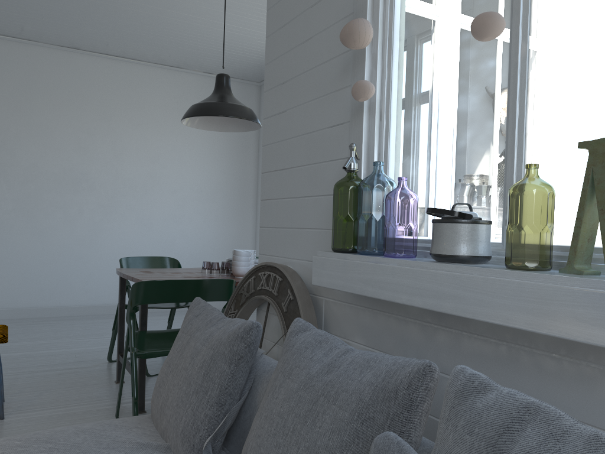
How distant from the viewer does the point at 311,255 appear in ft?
7.84

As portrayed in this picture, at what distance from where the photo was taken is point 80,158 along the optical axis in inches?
286

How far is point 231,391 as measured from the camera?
5.60 feet

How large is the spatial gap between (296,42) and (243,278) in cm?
126

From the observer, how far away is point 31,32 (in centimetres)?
661

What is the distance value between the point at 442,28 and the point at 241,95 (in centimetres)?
697

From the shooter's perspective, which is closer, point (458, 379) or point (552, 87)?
point (458, 379)

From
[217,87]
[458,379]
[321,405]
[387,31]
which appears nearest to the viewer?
[458,379]

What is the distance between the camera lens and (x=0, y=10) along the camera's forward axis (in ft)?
19.6

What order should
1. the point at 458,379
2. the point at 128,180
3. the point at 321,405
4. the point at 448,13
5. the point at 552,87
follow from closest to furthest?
the point at 458,379, the point at 321,405, the point at 552,87, the point at 448,13, the point at 128,180

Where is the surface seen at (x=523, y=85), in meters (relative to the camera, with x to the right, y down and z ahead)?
(0.63, -0.43, 1.50)

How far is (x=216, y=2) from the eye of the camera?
555cm

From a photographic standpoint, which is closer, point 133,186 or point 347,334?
point 347,334

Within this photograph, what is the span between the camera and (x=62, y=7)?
582cm

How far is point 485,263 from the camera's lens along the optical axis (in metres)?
1.55

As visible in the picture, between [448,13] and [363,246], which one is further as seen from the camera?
[363,246]

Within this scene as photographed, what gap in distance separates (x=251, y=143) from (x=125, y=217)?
2331 mm

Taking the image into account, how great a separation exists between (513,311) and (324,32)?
1592mm

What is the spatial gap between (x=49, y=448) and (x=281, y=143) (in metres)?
1.68

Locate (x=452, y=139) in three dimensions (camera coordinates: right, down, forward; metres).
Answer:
(0.50, -0.32, 1.74)

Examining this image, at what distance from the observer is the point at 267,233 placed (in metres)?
2.79

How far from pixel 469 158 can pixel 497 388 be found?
883 mm

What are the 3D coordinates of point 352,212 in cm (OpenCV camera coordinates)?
(43, -21, 454)
